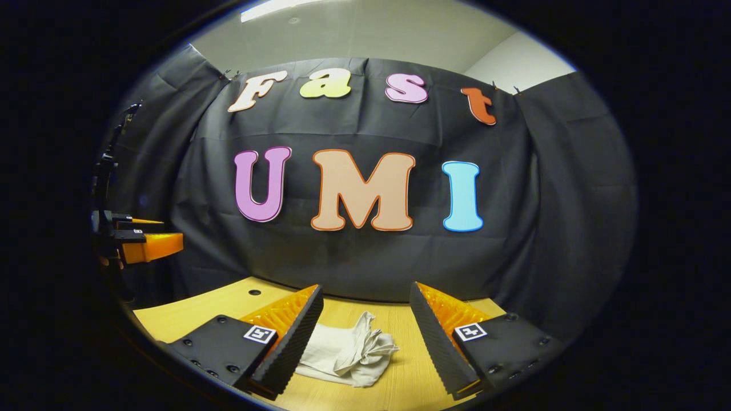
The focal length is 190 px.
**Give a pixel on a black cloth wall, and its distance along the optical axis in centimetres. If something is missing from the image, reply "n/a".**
365,257, 57 cm

